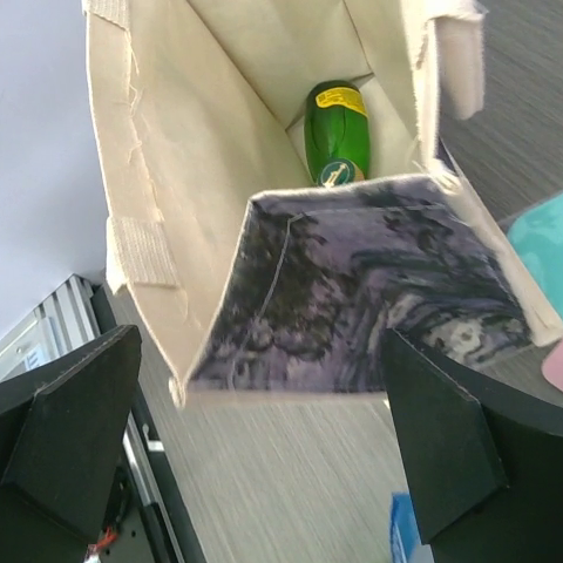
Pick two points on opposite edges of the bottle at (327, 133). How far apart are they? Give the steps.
Physical span: about 6.2 cm
Endpoints: (305, 135), (367, 130)
Span in the image = sqrt((367 - 305)^2 + (135 - 130)^2) = 62 px
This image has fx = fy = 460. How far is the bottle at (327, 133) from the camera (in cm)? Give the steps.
Distance from the camera = focal length * physical span / span in the image = 460 * 6.2 / 62 = 46.0 cm
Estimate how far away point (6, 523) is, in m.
0.07
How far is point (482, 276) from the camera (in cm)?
23.3
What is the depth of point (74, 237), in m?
0.62
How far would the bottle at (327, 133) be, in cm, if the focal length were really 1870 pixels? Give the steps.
Distance from the camera = focal length * physical span / span in the image = 1870 * 6.2 / 62 = 187.0 cm
